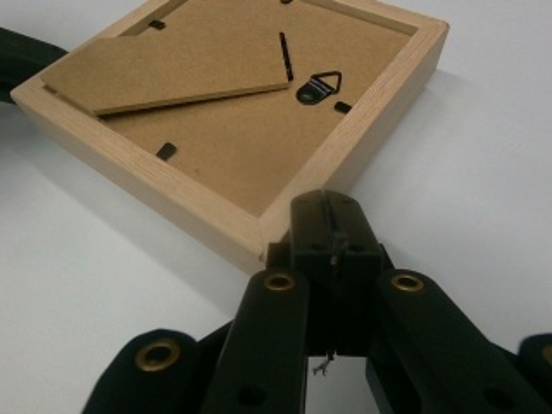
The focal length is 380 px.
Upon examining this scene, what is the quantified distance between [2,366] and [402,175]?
0.148 m

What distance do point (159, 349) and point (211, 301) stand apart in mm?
63

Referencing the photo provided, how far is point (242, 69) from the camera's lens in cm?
13.7

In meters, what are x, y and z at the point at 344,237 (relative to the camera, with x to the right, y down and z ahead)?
(0.014, 0.006, 0.076)

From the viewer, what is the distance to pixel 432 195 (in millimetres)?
136

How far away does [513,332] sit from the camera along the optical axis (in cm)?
10.8

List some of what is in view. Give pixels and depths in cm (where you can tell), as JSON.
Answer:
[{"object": "brown backing board", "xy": [264, 137], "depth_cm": 10.6}, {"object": "metal hanger", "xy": [318, 85]}]

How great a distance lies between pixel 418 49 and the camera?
0.126 m

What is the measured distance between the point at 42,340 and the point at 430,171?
0.477ft

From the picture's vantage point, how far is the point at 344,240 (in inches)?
2.96

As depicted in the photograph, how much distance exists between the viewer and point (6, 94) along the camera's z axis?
15.1cm

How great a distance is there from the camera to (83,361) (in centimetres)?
11.4

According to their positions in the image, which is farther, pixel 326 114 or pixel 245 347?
pixel 326 114

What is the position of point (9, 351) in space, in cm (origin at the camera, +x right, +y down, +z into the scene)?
(-8.3, 4.5, 11.8)

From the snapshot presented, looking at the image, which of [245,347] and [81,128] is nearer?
[245,347]

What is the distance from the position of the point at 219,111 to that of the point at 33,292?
3.47 inches

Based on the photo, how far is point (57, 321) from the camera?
0.400ft

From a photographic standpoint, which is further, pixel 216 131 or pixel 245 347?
pixel 216 131
